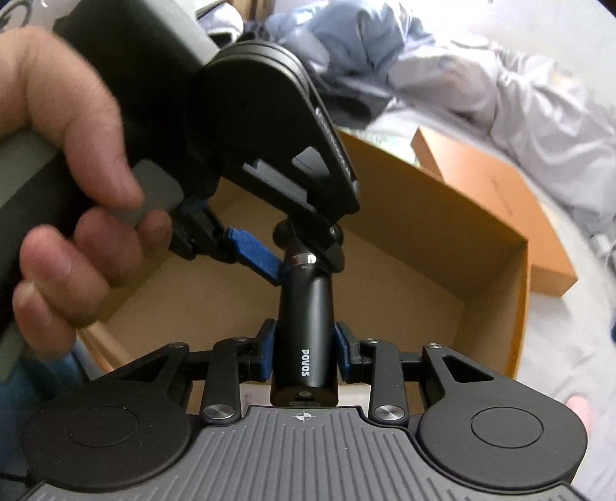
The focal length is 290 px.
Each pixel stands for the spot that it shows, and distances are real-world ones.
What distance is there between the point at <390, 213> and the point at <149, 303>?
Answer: 8.9 in
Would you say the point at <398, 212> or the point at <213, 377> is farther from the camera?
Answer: The point at <398, 212>
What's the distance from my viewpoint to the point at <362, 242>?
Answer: 11.4 in
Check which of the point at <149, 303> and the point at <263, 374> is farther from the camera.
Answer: The point at <149, 303>
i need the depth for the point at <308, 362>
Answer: 4.1 in
